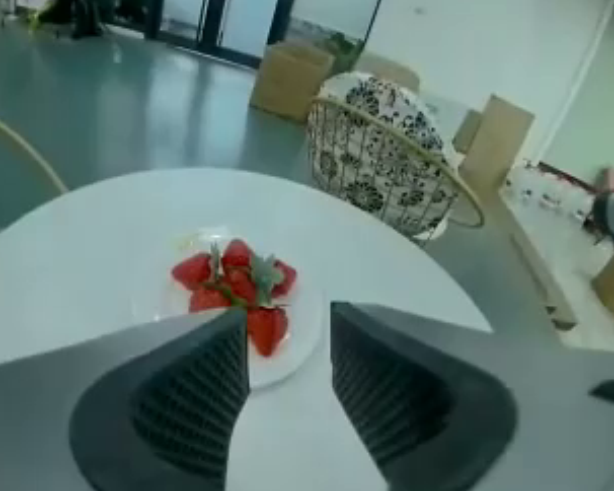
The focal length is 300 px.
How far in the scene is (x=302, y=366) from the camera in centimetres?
23.9

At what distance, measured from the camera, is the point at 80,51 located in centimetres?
216.2

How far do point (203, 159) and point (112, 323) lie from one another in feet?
5.65

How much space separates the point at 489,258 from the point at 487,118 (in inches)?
75.22

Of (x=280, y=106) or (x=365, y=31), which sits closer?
(x=280, y=106)

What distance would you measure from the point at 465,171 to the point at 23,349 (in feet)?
11.46

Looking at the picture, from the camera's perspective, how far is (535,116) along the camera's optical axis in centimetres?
282.0

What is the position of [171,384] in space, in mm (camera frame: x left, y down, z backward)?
(35, 39, -79)

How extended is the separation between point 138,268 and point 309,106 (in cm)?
231.3

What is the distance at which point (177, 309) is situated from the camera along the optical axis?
0.23m

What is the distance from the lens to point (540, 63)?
2.43m

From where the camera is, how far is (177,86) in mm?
2283

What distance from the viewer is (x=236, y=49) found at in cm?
294.3

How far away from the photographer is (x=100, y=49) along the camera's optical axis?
232.3 centimetres

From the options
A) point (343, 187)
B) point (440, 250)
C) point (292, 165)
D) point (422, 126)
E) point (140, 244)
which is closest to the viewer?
point (140, 244)

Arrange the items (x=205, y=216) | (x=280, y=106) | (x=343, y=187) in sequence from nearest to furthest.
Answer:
(x=205, y=216), (x=343, y=187), (x=280, y=106)

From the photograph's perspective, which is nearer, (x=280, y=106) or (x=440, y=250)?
(x=440, y=250)

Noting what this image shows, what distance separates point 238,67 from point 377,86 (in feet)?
10.33

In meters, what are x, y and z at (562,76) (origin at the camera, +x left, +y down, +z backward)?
(-2.853, -1.619, -2.474)

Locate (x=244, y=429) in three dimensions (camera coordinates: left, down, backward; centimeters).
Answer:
(3.8, 12.1, -19.4)

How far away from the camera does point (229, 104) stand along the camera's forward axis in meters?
2.33

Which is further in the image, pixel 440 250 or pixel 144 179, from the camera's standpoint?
pixel 440 250

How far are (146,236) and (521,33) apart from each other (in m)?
3.68
